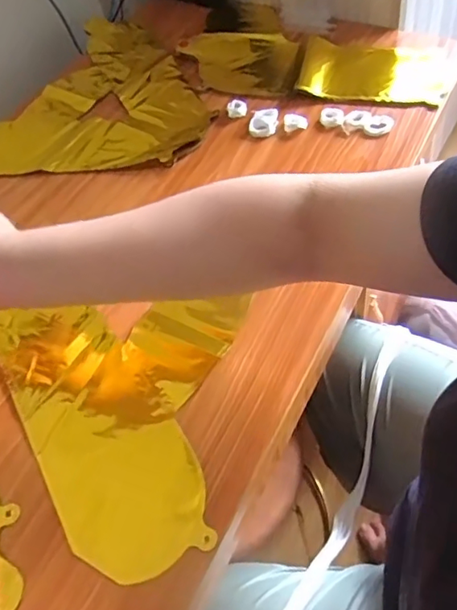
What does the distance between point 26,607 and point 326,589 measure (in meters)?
0.315

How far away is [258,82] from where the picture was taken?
800 mm

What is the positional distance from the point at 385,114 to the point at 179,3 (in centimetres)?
46.1

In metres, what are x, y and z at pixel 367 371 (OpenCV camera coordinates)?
(0.188, 0.088, 0.737)

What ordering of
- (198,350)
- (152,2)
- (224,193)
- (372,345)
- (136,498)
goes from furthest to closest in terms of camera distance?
(152,2) → (372,345) → (198,350) → (136,498) → (224,193)

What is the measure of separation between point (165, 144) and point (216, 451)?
0.398 m

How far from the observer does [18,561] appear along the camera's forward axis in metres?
0.448

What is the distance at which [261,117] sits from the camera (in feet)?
2.204

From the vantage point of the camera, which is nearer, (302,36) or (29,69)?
(302,36)

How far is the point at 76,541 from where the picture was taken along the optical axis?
43.9 cm

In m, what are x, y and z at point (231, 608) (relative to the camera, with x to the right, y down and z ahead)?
(0.005, 0.311, 0.607)

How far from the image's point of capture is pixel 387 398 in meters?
0.722

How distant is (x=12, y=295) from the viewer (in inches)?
17.23

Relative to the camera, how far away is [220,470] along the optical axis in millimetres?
474

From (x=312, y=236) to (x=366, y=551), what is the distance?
34.57 inches

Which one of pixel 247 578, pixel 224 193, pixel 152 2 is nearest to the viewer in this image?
pixel 224 193

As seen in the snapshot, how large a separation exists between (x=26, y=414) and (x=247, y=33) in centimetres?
59.0

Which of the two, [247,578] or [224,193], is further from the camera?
[247,578]

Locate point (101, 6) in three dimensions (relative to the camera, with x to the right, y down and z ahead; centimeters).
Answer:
(-24.9, -58.7, 102.8)

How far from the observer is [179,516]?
1.446 feet

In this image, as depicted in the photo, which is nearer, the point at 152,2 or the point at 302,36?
the point at 302,36

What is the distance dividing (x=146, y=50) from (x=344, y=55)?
32.2 centimetres

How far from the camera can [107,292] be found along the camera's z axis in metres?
0.436
